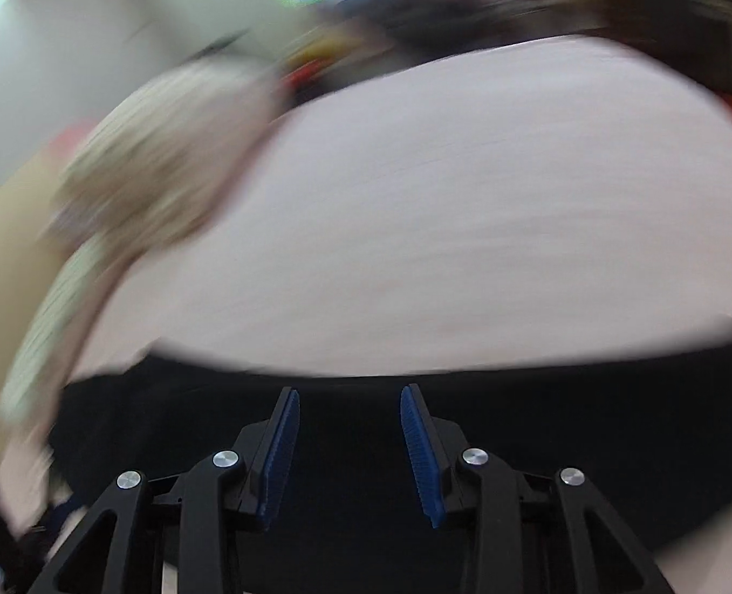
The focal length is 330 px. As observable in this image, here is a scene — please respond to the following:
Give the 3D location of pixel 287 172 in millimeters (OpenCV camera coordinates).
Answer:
(-154, -251, 619)

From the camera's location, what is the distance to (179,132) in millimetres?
572

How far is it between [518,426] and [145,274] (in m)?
0.75

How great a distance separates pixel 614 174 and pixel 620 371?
0.824 feet

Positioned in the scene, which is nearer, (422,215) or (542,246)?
(542,246)

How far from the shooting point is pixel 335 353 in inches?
11.74

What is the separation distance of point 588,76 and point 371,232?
59.5 cm

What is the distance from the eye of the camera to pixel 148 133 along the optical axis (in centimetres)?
53.8

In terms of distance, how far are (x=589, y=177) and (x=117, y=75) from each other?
227.1cm

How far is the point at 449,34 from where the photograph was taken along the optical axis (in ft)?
3.37

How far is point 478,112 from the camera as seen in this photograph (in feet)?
1.61

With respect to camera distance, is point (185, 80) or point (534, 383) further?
point (185, 80)

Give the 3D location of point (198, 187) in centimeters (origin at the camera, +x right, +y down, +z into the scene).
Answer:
(-34.9, -23.3, 60.9)

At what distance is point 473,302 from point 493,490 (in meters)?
0.22

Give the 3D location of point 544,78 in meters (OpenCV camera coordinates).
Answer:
(0.372, -0.453, 0.501)

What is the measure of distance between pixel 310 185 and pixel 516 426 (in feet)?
1.58

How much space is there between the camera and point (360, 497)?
0.20 m

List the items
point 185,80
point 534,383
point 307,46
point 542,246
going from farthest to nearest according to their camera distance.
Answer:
point 307,46, point 185,80, point 542,246, point 534,383

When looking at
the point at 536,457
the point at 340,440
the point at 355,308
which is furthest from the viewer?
the point at 355,308

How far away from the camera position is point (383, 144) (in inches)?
20.84

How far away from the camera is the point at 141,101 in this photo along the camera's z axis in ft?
1.93

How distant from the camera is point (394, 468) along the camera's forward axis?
0.659ft

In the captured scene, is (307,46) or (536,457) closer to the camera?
(536,457)
